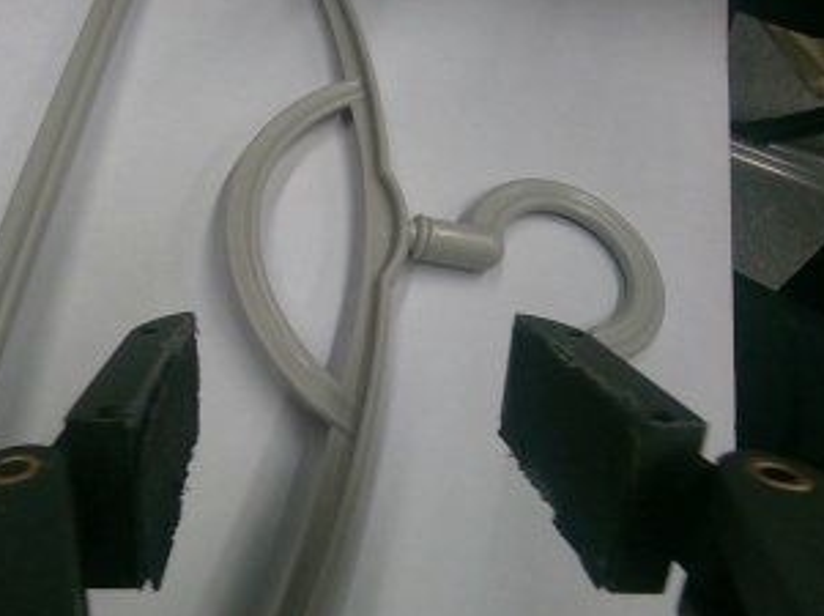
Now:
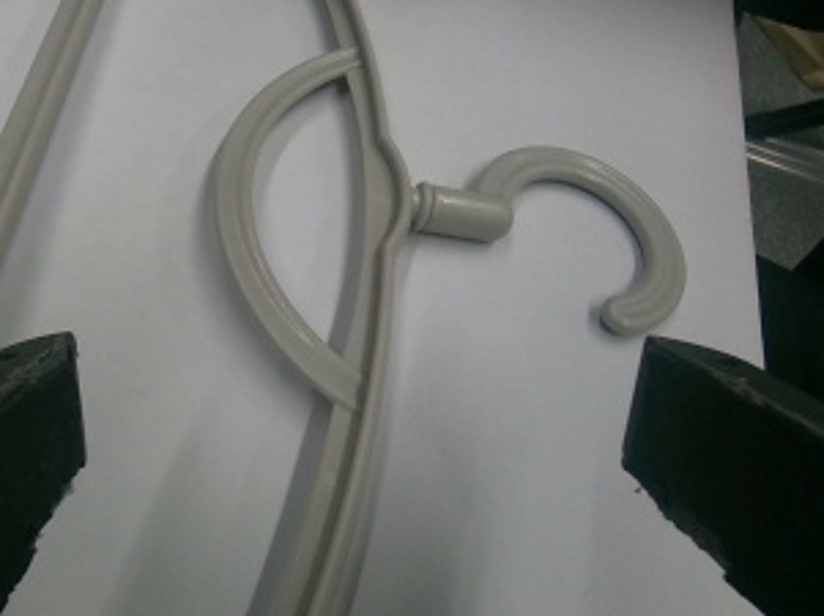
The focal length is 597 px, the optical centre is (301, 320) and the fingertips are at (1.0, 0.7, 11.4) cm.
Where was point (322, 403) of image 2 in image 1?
[320, 425]
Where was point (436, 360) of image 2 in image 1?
[427, 385]
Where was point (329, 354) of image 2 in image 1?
[328, 379]
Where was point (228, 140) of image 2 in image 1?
[237, 170]
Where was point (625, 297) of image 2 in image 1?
[607, 326]
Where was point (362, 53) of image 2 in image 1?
[367, 84]
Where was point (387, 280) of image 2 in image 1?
[383, 309]
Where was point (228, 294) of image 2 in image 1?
[235, 318]
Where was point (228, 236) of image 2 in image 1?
[236, 263]
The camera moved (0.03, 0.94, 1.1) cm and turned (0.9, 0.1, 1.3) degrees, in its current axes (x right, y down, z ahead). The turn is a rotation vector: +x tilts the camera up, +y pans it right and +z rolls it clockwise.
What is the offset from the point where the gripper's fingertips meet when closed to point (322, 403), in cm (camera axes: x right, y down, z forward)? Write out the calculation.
Same point in image 1: (320, 425)
Lens distortion: small
Corrected for the turn = (320, 425) rotated by (-0.9, -0.1, -1.3) degrees = (322, 434)
Parallax in y = 434 - 403 = 31 px
Pixels from centre = 434 - 320 = 114 px
Depth = (focal length * move down - pixels from centre * move ahead) / parallax = (597 * 0.94 - 114 * 1.1) / 31 = (561.18 - 125.4) / 31 = 435.78 / 31 = 14.1 cm
Right of the camera = (x - centre x) * depth / focal length = (322 - 301) * 14.1 / 597 = 0.5 cm
Down from the camera = (y - centre y) * depth / focal length = (403 - 320) * 14.1 / 597 = 2.0 cm
From the fingertips = (right, down, depth) - fingertips = (0.5, 2.0, 14.1) - (1.0, 0.7, 11.4) = (-0.5, 1.3, 2.7) cm
Between the fingers? no
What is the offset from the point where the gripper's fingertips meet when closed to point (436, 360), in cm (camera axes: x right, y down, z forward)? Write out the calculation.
Same point in image 1: (427, 385)
Lens distortion: small
Corrected for the turn = (427, 385) rotated by (-0.9, -0.1, -1.3) degrees = (428, 392)
Parallax in y = 392 - 360 = 32 px
Pixels from centre = 392 - 320 = 72 px
Depth = (focal length * move down - pixels from centre * move ahead) / parallax = (597 * 0.94 - 72 * 1.1) / 32 = (561.18 - 79.2) / 32 = 481.98 / 32 = 15.1 cm
Right of the camera = (x - centre x) * depth / focal length = (436 - 301) * 15.1 / 597 = 3.4 cm
Down from the camera = (y - centre y) * depth / focal length = (360 - 320) * 15.1 / 597 = 1.0 cm
From the fingertips = (right, down, depth) - fingertips = (3.4, 1.0, 15.1) - (1.0, 0.7, 11.4) = (2.4, 0.3, 3.7) cm
Between the fingers? no
